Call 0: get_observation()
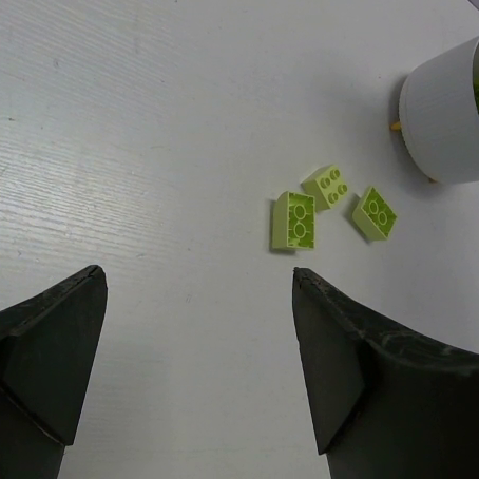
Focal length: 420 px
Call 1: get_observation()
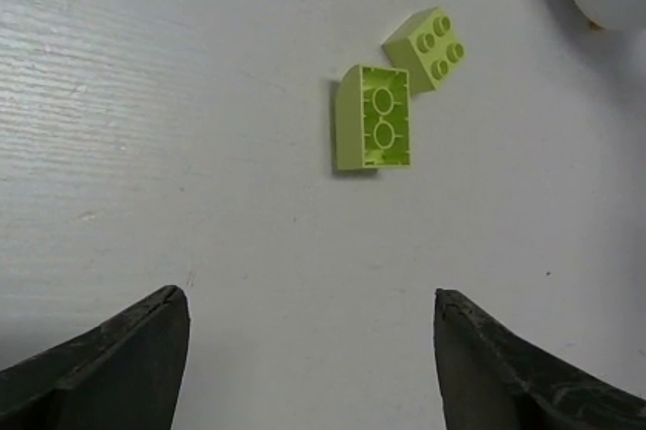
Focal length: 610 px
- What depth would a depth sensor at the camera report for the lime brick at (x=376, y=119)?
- about 28.7 cm
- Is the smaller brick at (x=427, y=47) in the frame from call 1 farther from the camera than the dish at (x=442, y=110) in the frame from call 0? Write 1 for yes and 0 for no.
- 0
